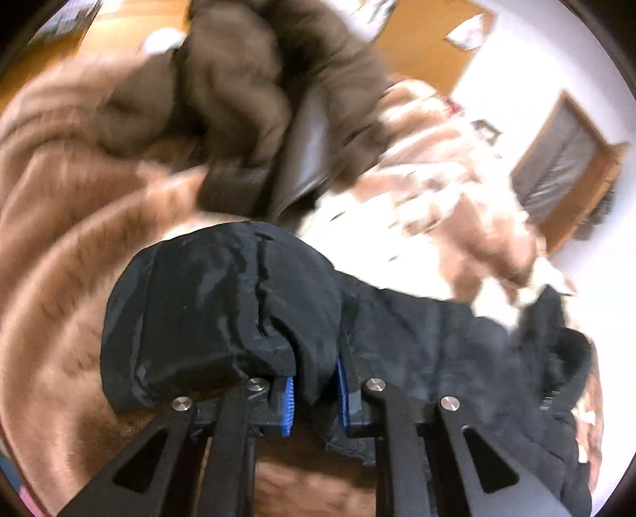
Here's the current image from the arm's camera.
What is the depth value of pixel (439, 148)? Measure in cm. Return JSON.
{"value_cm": 40.3}
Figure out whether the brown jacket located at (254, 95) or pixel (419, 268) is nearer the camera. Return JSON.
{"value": "brown jacket located at (254, 95)"}
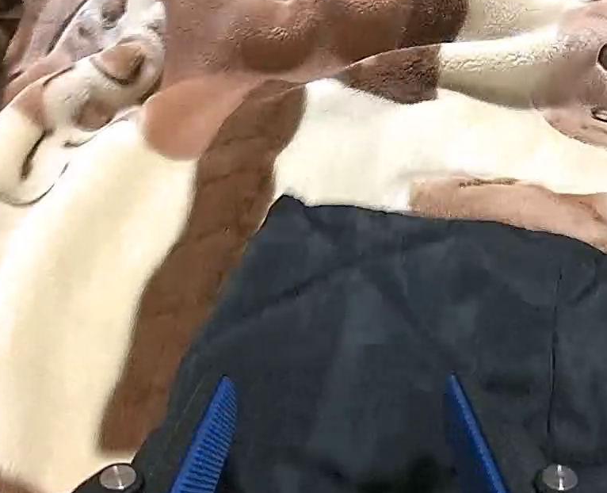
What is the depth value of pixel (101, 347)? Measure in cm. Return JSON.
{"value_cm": 25.8}
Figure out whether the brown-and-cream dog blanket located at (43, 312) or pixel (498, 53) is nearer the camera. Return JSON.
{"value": "brown-and-cream dog blanket located at (43, 312)"}
